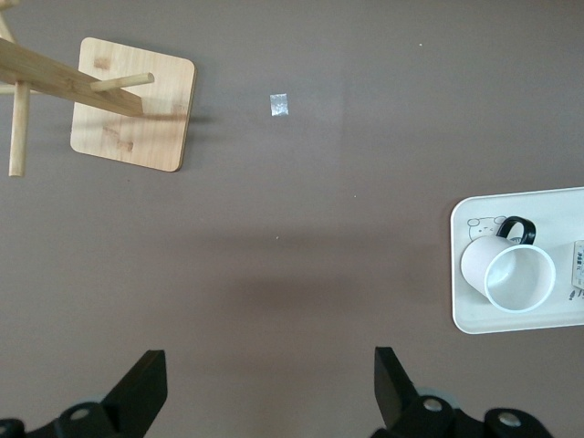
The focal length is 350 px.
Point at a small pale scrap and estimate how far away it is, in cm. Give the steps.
Position in the image: (280, 104)
Endpoints: (278, 94), (280, 116)
Span in the image = sqrt((280 - 278)**2 + (116 - 94)**2) = 22 px
Actual span ~ 3.1 cm
Distance = focal length * actual span / span in the image = 350 * 3.1 / 22 = 49.3 cm
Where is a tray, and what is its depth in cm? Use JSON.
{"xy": [470, 319], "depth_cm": 56.0}
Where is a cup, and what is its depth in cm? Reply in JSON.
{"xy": [511, 275], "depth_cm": 55.1}
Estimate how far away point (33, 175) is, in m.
0.526
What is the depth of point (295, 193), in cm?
53.0
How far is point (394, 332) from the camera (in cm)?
56.5
